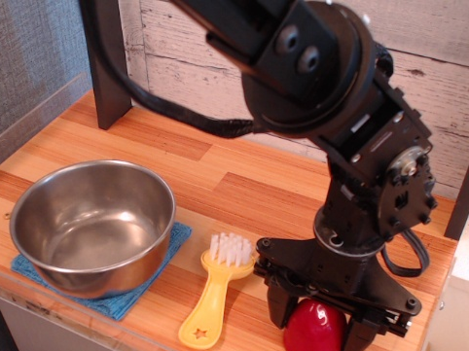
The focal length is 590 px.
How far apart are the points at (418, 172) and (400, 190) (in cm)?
1.1
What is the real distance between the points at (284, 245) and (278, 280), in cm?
2.2
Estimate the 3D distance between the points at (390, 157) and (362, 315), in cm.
13.7
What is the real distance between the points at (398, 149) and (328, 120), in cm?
6.2
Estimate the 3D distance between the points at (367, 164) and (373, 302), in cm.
12.3
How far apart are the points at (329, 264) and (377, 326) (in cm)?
5.1
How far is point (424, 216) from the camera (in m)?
0.30
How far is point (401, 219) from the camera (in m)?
0.29
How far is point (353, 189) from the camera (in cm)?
28.9
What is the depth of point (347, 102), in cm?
19.2
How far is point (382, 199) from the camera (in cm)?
26.5
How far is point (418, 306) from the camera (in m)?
0.34
